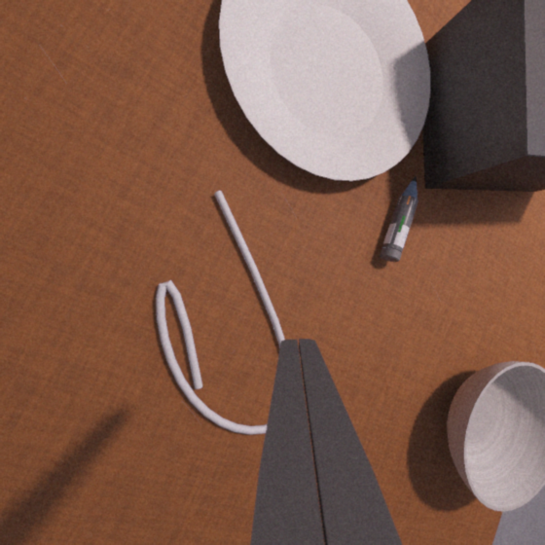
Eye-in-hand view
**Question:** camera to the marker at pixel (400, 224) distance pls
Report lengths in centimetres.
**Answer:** approximately 25.5 cm

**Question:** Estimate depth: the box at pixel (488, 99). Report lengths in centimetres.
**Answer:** approximately 22.1 cm

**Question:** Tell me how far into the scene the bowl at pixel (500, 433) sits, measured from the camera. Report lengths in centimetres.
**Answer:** approximately 31.7 cm

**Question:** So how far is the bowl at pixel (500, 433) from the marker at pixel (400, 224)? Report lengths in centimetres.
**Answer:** approximately 28.5 cm

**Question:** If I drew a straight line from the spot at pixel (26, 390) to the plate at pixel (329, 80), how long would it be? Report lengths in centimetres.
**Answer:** approximately 33.9 cm

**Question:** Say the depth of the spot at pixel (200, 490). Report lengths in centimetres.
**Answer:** approximately 21.9 cm

